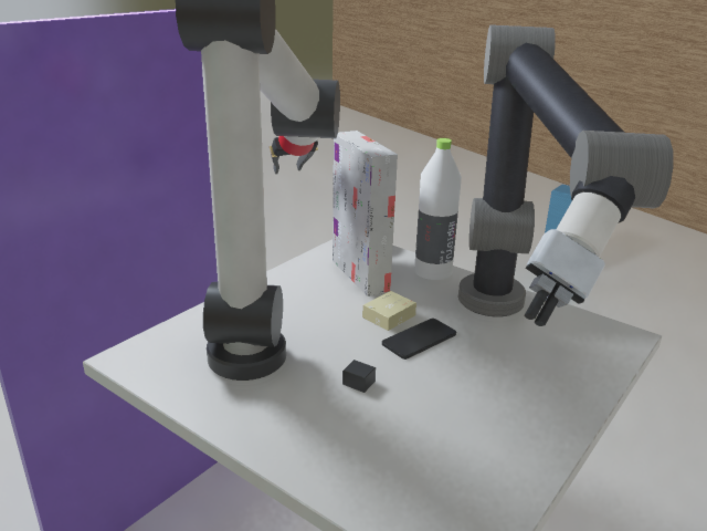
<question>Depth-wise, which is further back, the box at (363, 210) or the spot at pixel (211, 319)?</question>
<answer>the box at (363, 210)</answer>
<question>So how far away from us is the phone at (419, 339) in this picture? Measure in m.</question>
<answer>1.25 m</answer>
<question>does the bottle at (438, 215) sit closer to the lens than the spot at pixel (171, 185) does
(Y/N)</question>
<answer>Y</answer>
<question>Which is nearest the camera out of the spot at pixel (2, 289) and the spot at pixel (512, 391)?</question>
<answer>the spot at pixel (512, 391)</answer>
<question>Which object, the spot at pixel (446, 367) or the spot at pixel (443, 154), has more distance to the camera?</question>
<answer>the spot at pixel (443, 154)</answer>
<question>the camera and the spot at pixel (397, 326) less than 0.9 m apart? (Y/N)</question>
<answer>N</answer>
